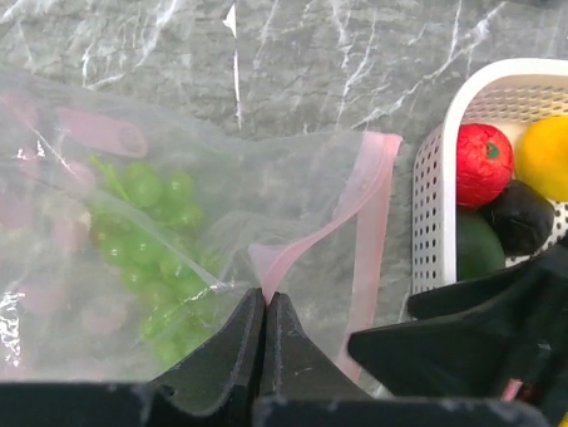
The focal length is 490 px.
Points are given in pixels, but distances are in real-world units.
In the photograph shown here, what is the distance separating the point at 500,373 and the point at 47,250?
288 millimetres

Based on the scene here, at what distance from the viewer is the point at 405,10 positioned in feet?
1.425

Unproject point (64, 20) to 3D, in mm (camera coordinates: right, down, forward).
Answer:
(-154, -135, 354)

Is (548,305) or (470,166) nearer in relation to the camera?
(548,305)

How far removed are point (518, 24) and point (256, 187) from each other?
303mm

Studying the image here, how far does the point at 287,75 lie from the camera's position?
1.301ft

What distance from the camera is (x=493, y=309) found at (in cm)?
20.0

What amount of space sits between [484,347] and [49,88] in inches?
12.57

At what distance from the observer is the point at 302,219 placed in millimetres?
384

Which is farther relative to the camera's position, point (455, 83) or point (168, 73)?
point (455, 83)

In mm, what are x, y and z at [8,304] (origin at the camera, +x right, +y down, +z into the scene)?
(-183, 60, 322)

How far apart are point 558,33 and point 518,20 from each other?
0.048m

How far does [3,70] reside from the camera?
13.33 inches

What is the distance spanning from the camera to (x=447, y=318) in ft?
0.722

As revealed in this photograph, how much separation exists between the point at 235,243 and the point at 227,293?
0.037m

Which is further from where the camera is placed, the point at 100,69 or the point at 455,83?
the point at 455,83

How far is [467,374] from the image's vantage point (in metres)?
0.211

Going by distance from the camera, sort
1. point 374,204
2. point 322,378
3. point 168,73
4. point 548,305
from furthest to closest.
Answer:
point 374,204 → point 168,73 → point 548,305 → point 322,378

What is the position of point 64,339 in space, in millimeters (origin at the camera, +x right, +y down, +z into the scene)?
(-149, 86, 329)

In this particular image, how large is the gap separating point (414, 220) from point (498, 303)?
201 millimetres

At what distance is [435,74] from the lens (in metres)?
0.436

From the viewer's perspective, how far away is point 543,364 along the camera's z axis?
0.619 feet

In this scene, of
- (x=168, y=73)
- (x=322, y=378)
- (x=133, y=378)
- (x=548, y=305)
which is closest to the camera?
(x=322, y=378)
